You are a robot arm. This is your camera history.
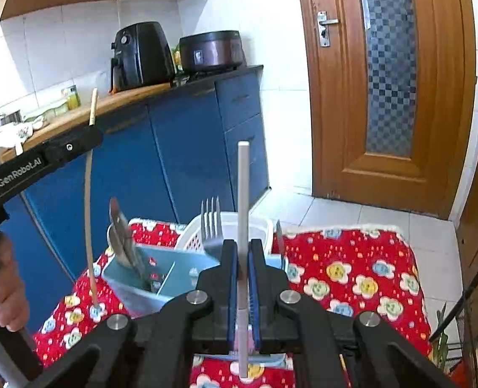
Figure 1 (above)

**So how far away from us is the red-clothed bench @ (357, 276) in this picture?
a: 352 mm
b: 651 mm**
a

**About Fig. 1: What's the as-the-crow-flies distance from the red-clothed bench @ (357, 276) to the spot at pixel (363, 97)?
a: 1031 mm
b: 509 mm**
a

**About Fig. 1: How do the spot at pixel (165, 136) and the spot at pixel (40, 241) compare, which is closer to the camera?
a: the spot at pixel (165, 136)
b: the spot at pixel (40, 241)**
b

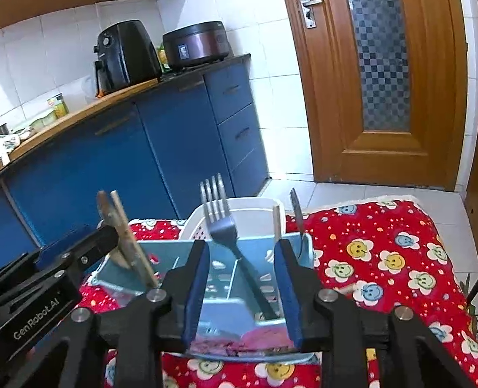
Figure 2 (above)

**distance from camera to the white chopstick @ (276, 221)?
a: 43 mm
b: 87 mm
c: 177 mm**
c

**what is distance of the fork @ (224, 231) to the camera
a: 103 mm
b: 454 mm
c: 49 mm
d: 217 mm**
d

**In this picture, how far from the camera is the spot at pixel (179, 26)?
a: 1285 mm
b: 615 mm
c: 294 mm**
a

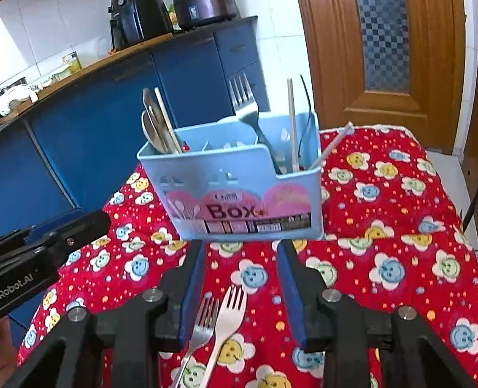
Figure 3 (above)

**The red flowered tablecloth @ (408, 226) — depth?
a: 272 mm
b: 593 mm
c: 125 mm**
a

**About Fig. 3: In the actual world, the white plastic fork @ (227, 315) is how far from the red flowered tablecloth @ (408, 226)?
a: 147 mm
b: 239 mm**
b

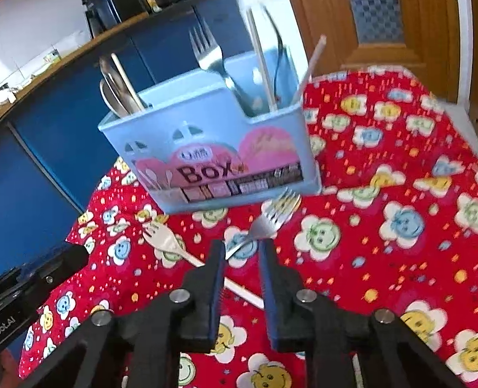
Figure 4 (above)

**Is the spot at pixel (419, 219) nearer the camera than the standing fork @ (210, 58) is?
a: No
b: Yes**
b

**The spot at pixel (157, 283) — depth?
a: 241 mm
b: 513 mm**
a

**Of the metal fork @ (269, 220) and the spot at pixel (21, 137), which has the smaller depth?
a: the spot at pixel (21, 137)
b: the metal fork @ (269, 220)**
b

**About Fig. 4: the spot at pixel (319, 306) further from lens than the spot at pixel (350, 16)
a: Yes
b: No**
b

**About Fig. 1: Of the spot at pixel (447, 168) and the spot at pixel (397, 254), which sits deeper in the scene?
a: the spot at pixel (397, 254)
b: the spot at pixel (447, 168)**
b

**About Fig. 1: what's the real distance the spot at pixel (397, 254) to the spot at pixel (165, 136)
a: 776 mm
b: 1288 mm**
a

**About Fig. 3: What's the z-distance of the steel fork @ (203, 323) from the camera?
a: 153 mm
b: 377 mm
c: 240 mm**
c

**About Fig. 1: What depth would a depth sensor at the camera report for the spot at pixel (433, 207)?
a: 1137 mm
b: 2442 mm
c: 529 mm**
a

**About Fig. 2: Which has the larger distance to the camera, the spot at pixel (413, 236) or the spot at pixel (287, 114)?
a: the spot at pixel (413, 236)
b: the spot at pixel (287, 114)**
b

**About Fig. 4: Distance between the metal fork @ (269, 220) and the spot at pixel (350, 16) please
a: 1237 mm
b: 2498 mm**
a

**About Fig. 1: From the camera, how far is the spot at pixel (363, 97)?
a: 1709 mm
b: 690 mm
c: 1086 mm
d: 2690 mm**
c

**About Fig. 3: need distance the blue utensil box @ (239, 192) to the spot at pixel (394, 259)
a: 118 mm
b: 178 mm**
b

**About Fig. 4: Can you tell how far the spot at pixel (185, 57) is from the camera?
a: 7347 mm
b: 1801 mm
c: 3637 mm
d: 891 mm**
d

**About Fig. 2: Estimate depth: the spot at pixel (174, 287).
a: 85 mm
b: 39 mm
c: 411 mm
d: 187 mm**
a

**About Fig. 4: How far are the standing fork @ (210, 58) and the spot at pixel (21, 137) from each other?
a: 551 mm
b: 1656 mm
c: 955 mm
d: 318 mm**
a

